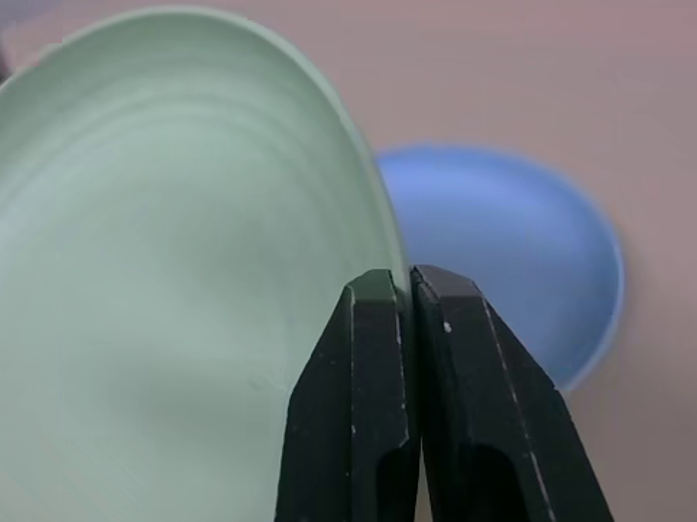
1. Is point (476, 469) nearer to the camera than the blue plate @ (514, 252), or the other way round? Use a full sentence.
Out of the blue plate @ (514, 252) and point (476, 469), closest to the camera is point (476, 469).
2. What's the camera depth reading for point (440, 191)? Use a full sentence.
In this image, the depth of point (440, 191) is roughly 317 millimeters.
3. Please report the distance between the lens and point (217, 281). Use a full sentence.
The depth of point (217, 281) is 139 millimeters.
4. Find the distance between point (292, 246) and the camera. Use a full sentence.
The image puts point (292, 246) at a depth of 129 millimeters.
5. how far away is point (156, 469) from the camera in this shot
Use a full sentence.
From where the picture was taken, point (156, 469) is about 134 millimeters away.
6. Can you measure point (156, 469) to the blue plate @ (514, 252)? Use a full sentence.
The vector from point (156, 469) to the blue plate @ (514, 252) has a length of 203 millimeters.
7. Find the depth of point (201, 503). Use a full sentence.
From the lens, point (201, 503) is about 127 millimeters away.
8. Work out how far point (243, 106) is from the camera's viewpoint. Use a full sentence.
The image puts point (243, 106) at a depth of 139 millimeters.
